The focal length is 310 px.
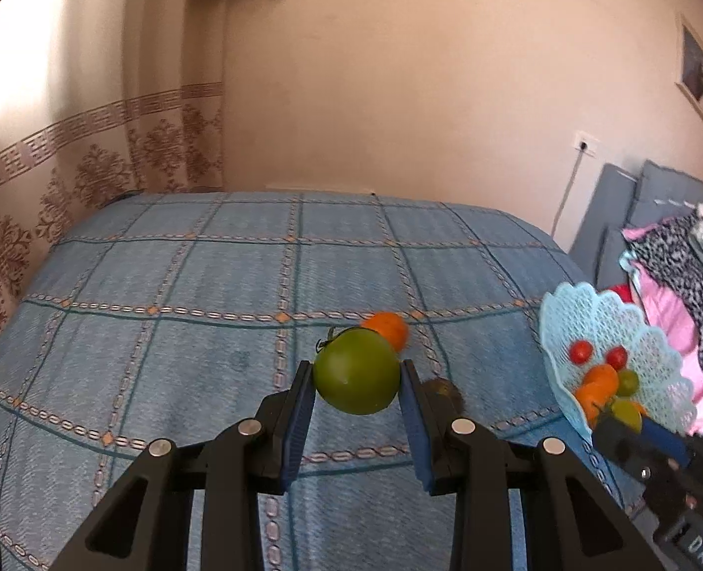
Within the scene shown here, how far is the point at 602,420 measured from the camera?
15.1 cm

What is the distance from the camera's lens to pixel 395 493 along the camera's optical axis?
0.531ft

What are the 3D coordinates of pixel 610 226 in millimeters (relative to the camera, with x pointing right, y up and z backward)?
(1249, 293, -1065)

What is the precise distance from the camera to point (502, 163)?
3.535 feet

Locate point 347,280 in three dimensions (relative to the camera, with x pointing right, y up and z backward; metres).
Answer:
(-0.004, 0.005, -0.318)

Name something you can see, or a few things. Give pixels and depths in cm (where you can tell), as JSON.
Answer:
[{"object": "green tomato", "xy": [357, 378], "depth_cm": 10.7}, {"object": "patterned curtain", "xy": [86, 172]}, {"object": "basket", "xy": [564, 321], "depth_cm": 26.3}, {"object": "blue bedspread", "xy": [186, 321], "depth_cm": 24.4}]

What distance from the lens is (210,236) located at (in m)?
0.35

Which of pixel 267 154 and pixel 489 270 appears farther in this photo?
pixel 267 154

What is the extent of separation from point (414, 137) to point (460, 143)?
0.18m

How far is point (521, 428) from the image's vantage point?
19.9 centimetres

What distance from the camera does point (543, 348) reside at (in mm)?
199

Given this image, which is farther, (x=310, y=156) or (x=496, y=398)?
(x=310, y=156)

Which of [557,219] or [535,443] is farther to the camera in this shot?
[557,219]

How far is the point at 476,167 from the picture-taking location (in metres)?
1.09

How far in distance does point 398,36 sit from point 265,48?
0.45 metres

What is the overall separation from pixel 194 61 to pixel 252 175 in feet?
1.65

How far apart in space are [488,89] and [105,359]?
1.28 meters

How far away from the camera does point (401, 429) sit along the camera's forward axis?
0.654 ft
